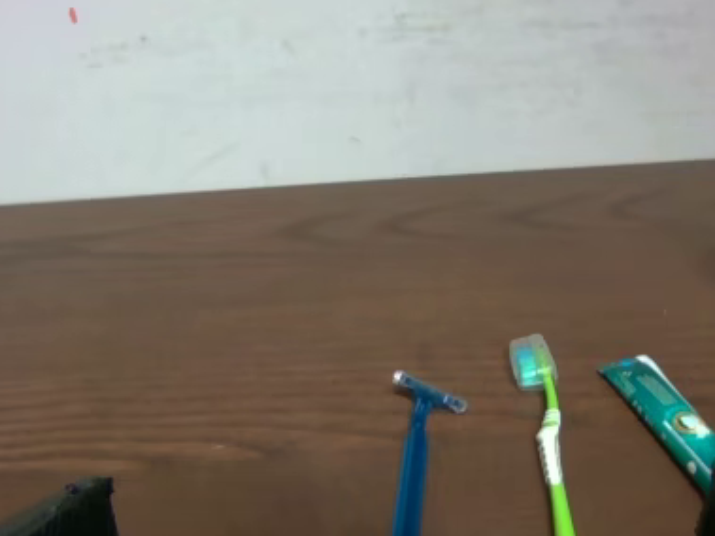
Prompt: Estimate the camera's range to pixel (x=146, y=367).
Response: Approx. 39.4 centimetres

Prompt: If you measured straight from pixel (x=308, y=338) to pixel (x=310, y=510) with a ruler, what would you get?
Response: Approx. 13.6 centimetres

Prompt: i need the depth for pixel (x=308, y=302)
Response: Approx. 44.3 centimetres

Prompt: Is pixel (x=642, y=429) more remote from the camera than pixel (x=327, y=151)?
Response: No

